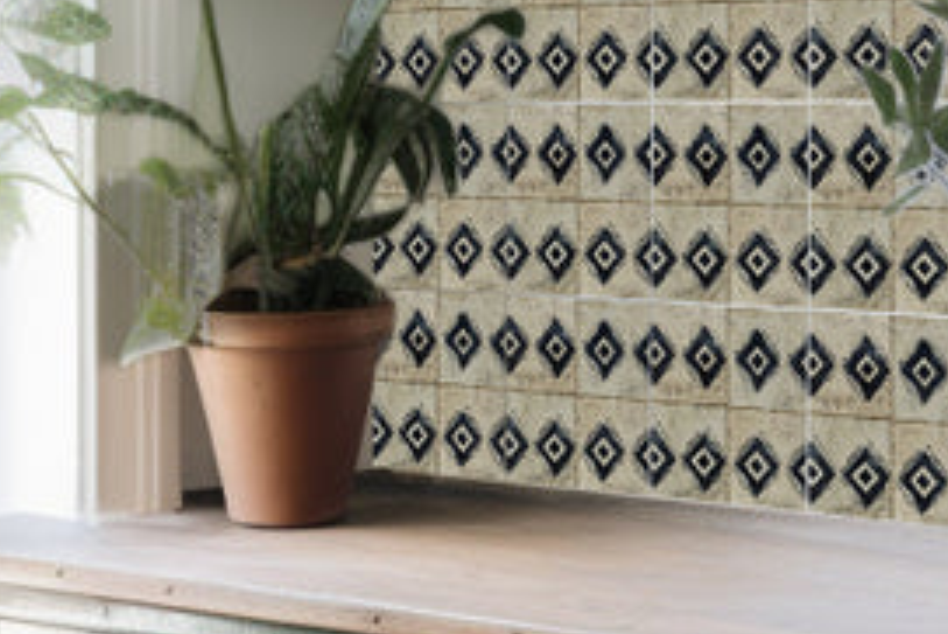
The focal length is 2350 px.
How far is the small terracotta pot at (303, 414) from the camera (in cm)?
227.9
